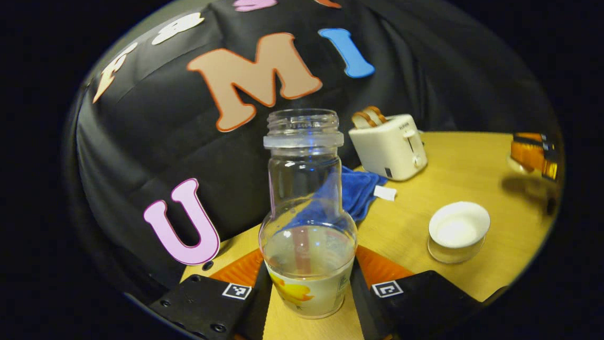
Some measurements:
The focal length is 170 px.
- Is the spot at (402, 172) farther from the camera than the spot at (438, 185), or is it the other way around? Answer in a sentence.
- The spot at (402, 172) is further away.
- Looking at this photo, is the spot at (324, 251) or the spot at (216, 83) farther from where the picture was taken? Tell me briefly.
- The spot at (216, 83).
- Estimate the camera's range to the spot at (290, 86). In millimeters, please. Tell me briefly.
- 512 millimetres, roughly.
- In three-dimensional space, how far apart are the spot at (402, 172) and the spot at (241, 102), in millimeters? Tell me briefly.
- ~515 millimetres
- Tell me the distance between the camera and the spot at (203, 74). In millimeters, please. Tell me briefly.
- Looks like 397 millimetres.
